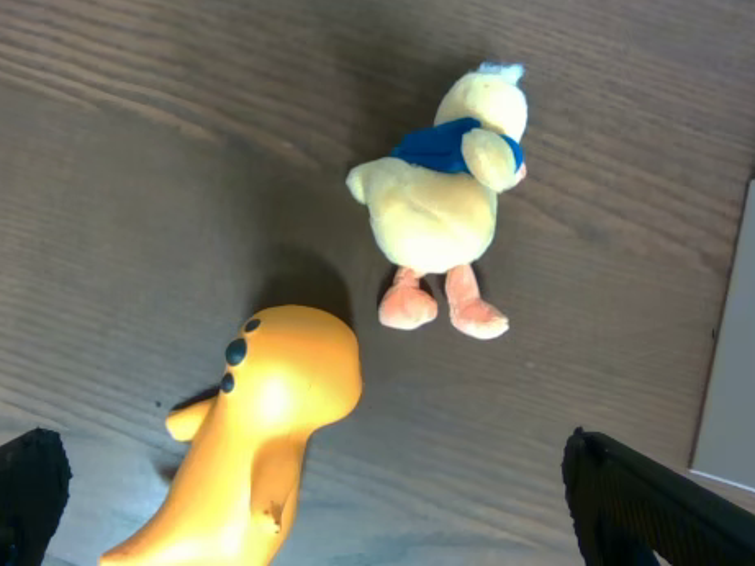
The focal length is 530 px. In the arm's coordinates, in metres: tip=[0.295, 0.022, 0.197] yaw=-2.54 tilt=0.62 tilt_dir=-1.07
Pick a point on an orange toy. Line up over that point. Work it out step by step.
Orange toy: pixel (290, 386)
Where the gripper would land: (284, 398)
Gap right in the image ~ 0.003 m
Gap up in the image ~ 0.004 m
Image right, in the arm's axes = (cos(yaw), sin(yaw)) = (cos(-2.54), sin(-2.54)) = (-0.824, -0.566)
Image up, in the arm's axes = (-sin(yaw), cos(yaw)) = (0.566, -0.824)
Move = gap right * image right + gap up * image up = 0.003 * (-0.824, -0.566) + 0.004 * (0.566, -0.824) = (0.000, -0.005) m
Target = tip + move = (0.295, 0.022) + (0.000, -0.005) = (0.295, 0.017) m
Length of the move = sqrt(0.000**2 + (-0.005)**2) = 0.005 m
Lined up before moving (within 0.02 m)? 0.005 < 0.02, so yes
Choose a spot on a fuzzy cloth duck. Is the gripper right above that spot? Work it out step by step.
Fuzzy cloth duck: pixel (428, 188)
Where the gripper would land: (284, 398)
Gap right in the image ~ 0.067 m
Gap up in the image ~ 0.098 m
Image right, in the arm's axes = (cos(yaw), sin(yaw)) = (cos(-2.54), sin(-2.54)) = (-0.824, -0.566)
Image up, in the arm's axes = (-sin(yaw), cos(yaw)) = (0.566, -0.824)
Move = gap right * image right + gap up * image up = 0.067 * (-0.824, -0.566) + 0.098 * (0.566, -0.824) = (0.000, -0.119) m
Target = tip + move = (0.295, 0.022) + (0.000, -0.119) = (0.295, -0.097) m
Length of the move = sqrt(0.000**2 + (-0.119)**2) = 0.119 m
Lined up (within 0.02 m)? 0.119 >= 0.02, so no
